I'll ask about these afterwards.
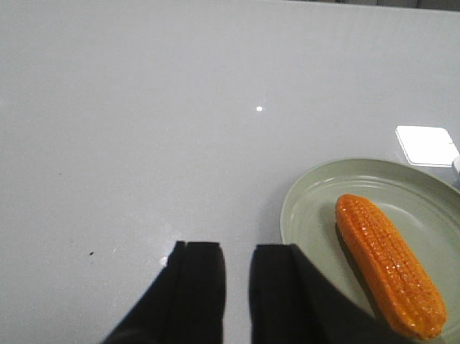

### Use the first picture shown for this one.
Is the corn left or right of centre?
Right.

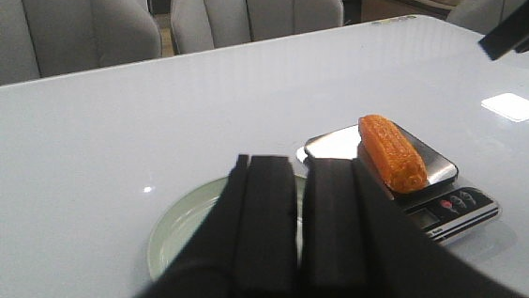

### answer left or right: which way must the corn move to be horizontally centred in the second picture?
Left.

